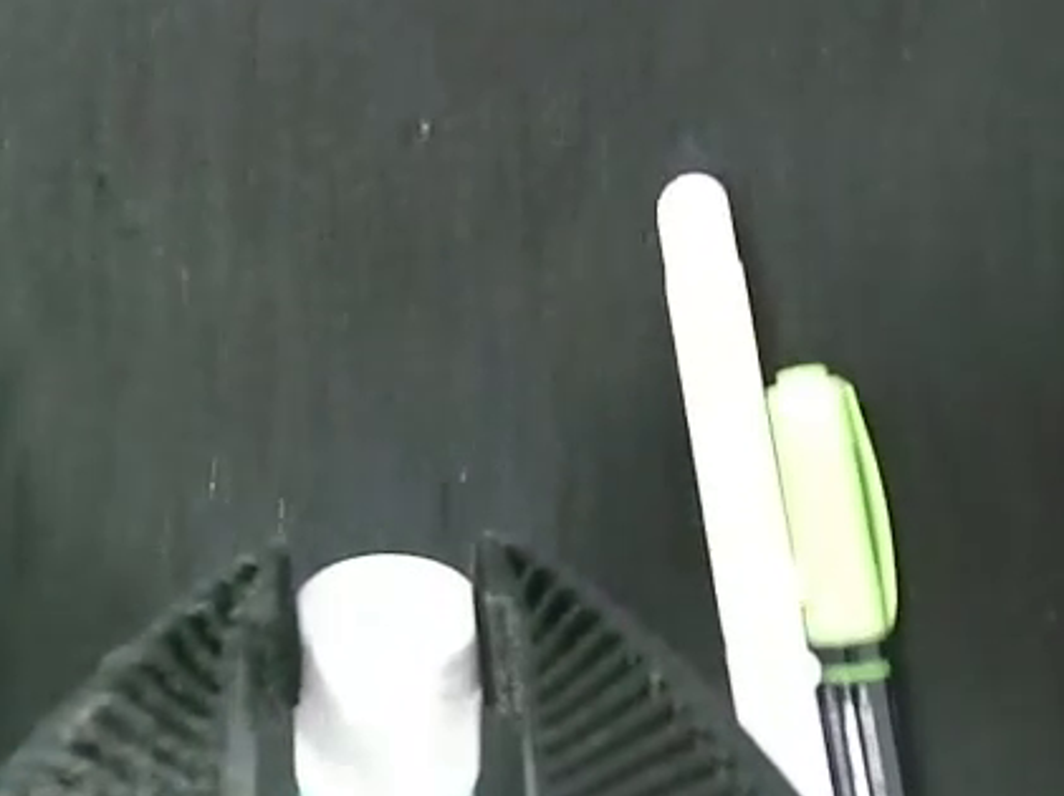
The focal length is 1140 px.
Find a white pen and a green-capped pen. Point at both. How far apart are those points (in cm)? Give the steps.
White pen: at (726, 446), depth ≈ 18.0 cm
Green-capped pen: at (835, 521), depth ≈ 17.4 cm
Difference across the image ≈ 1.9 cm
Depth difference = 18.0 − 17.4 = 0.6 cm
Straight-line distance = √(difference across the image² + depth difference²) = √(1.9² + 0.6²) = 2.0 cm
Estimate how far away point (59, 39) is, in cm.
20.3
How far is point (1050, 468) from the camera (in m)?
0.180
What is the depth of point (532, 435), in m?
0.189
